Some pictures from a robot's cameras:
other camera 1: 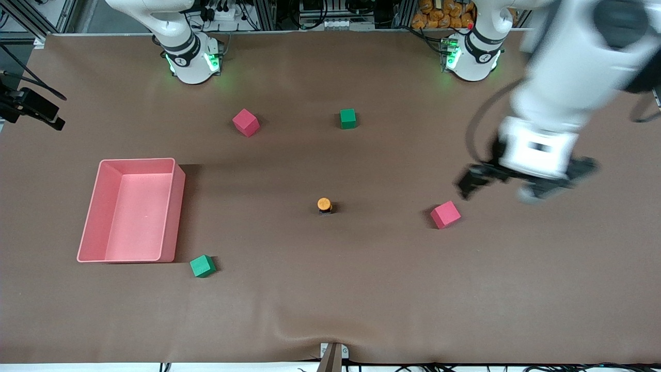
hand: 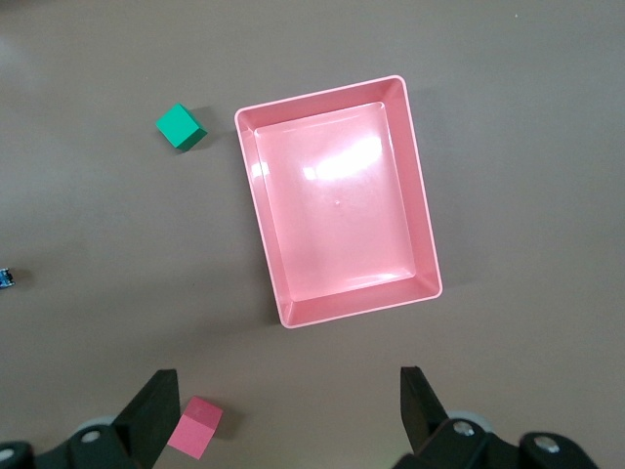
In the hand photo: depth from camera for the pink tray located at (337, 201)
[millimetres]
629 mm.
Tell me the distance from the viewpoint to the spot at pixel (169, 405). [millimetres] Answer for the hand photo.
140 mm.
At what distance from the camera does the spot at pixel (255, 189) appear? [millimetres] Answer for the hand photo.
555 mm.
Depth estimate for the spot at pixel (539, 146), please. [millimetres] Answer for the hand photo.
620 mm.
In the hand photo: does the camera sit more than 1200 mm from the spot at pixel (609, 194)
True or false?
False.
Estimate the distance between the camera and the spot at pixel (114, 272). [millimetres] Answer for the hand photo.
643 mm.
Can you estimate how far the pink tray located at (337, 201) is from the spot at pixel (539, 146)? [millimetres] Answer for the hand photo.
347 mm.
